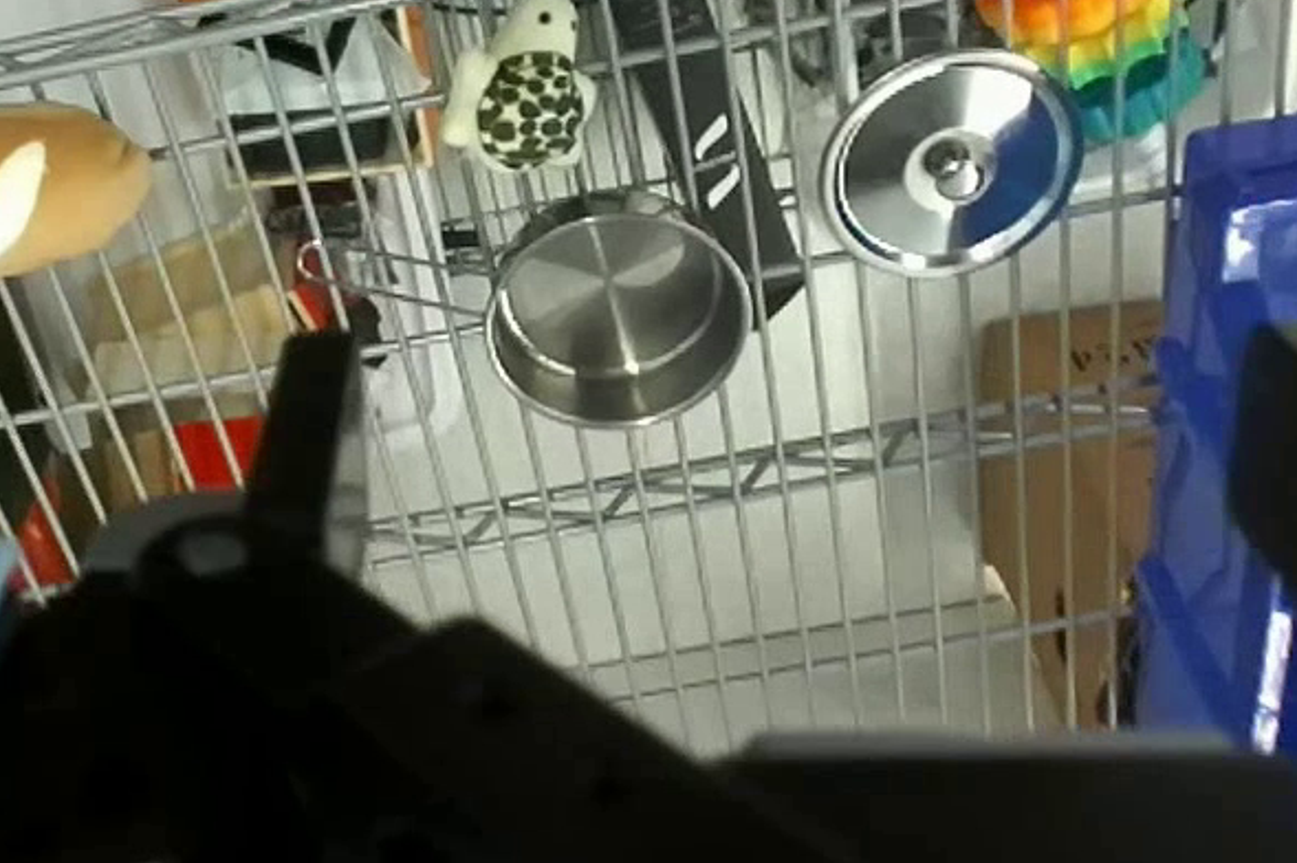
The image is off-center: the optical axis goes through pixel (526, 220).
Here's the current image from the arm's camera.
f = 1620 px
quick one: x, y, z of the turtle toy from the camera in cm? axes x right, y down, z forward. (0.1, -4.2, 54.8)
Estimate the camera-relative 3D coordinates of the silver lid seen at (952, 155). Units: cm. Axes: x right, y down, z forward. (16.5, -2.4, 61.6)
